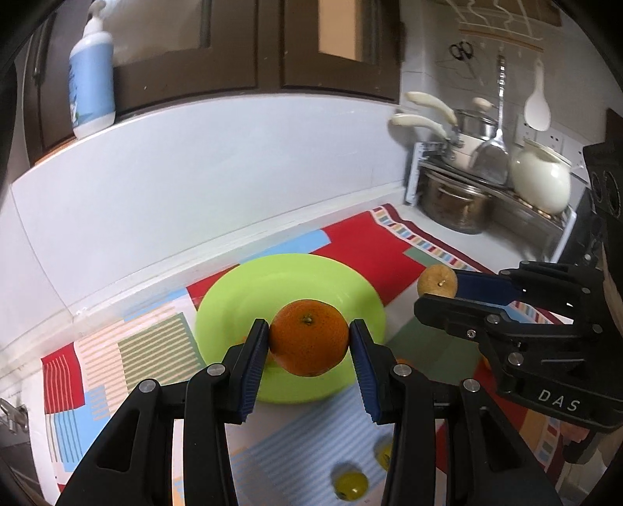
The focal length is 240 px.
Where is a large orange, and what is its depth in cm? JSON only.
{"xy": [308, 341], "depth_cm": 10.1}
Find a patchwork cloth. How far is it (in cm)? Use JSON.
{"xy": [286, 452], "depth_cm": 15.8}
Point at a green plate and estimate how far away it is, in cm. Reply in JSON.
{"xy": [254, 290], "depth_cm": 30.4}
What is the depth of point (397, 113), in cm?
40.7
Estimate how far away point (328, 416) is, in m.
0.186
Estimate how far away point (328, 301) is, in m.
0.294
